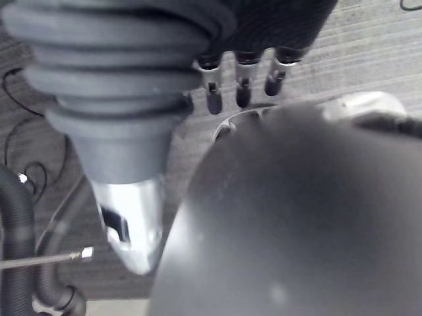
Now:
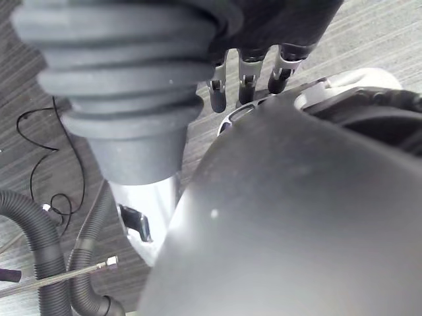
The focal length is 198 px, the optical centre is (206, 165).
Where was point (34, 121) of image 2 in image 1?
[22, 79]
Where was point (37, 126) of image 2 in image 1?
[25, 85]
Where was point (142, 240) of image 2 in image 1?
on the gripper
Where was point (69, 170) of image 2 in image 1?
[51, 140]
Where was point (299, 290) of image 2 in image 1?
out of view
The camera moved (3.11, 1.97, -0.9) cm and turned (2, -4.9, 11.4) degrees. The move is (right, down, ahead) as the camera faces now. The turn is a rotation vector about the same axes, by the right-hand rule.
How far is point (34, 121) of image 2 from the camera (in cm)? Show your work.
Same point in image 1: (22, 79)
Lens distortion: small
Corrected for the turn = (22, 79) rotated by (-2, 4.9, -11.4) degrees = (42, 126)
Parallax in x = 42 - 34 = 8 px, too small to triangulate
Depth: about 74.7 cm
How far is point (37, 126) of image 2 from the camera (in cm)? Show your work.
Same point in image 1: (25, 85)
Lens distortion: small
Corrected for the turn = (25, 85) rotated by (-2, 4.9, -11.4) degrees = (45, 131)
Parallax in x = 45 - 37 = 8 px, too small to triangulate
Depth: about 74.9 cm
